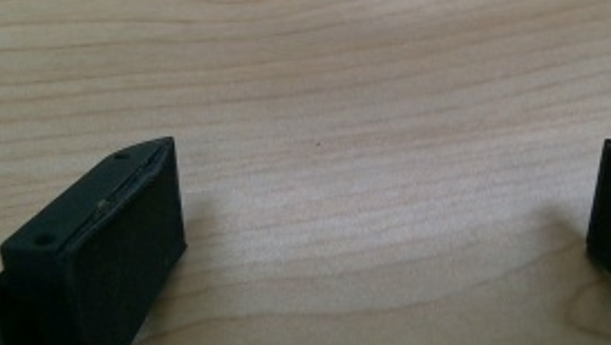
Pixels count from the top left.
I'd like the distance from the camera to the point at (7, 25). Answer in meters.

0.131 m

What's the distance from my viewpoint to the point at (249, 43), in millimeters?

124 mm

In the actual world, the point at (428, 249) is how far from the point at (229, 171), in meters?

0.047 m

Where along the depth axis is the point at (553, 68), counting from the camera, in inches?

4.6 in

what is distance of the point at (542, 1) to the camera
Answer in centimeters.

12.4 cm

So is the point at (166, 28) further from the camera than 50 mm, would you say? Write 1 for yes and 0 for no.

1

